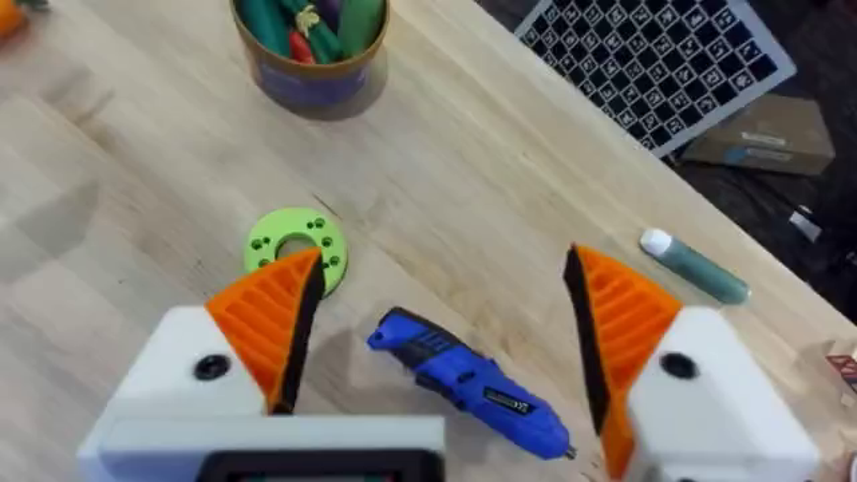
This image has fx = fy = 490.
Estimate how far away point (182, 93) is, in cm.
47.2
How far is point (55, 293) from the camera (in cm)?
39.9
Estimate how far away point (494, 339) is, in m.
0.487
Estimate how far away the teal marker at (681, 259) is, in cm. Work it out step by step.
Physical size ~ 13.8 cm
Endpoints: (641, 234), (745, 300)
Apparent size = sqrt((745 - 641)**2 + (300 - 234)**2) = 123 px
Depth = focal length * physical size / apparent size = 490 * 13.8 / 123 = 55.0 cm
